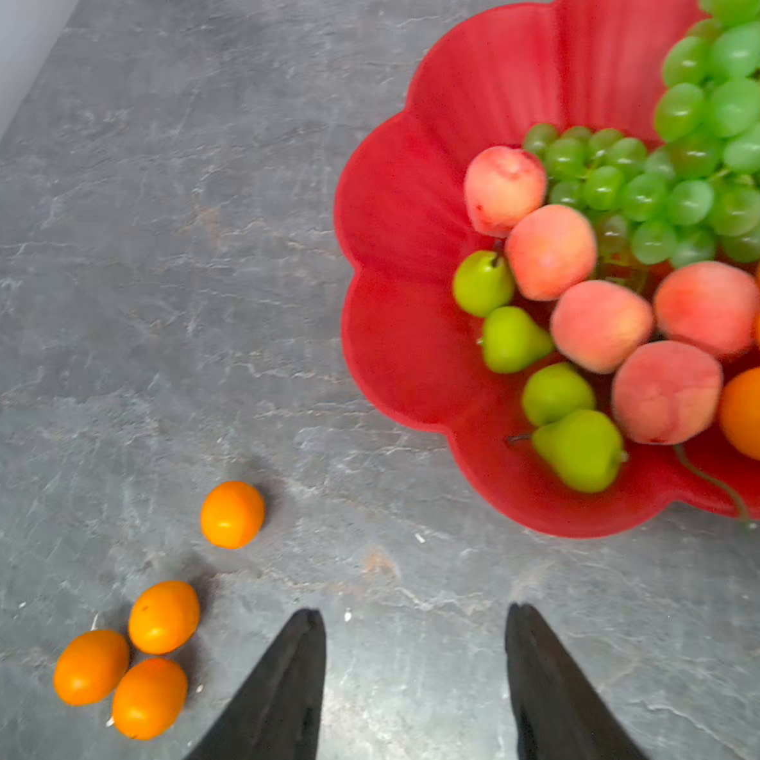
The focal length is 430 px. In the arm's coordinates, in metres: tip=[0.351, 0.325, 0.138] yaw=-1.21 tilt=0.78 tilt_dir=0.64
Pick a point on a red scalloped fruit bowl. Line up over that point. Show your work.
Red scalloped fruit bowl: at (396, 333)
Spot straight below the gripper: (484, 569)
Error right in the image ≈ -0.035 m
Error up in the image ≈ 0.104 m
Image right, in the arm's axes = (cos(yaw), sin(yaw)) = (cos(-1.21), sin(-1.21)) = (0.353, -0.936)
Image up, in the arm's axes = (-sin(yaw), cos(yaw)) = (0.936, 0.353)
Move = error right × image right + error up × image up = -0.035 × (0.353, -0.936) + 0.104 × (0.936, 0.353) = (0.085, 0.069) m
Goal = tip + move = (0.351, 0.325) + (0.085, 0.069) = (0.436, 0.394) m
Length of the move = √(0.085² + 0.069²) = 0.109 m
Lined up before moving (within 0.02 m)? 0.109 ≥ 0.02, so no
